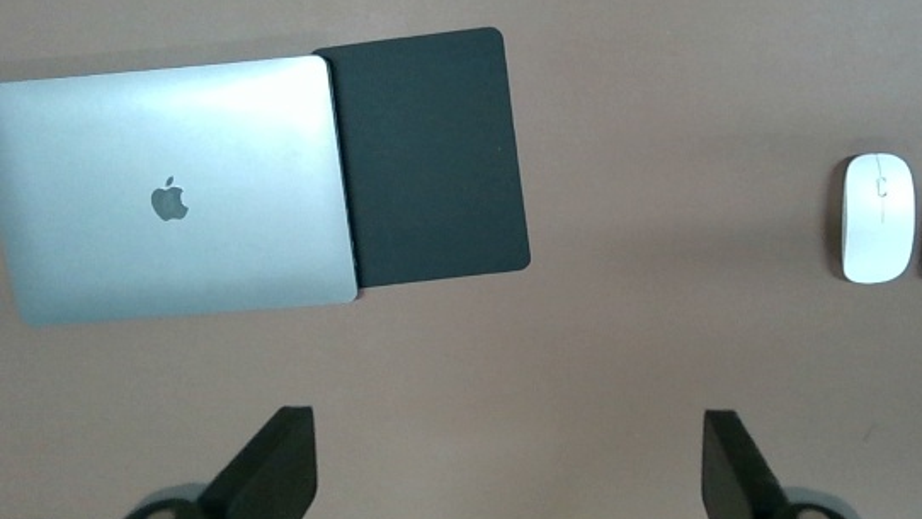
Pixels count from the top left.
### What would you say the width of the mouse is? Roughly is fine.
~60mm

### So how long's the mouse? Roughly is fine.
~110mm

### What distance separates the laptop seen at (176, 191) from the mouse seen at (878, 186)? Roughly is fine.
~594mm

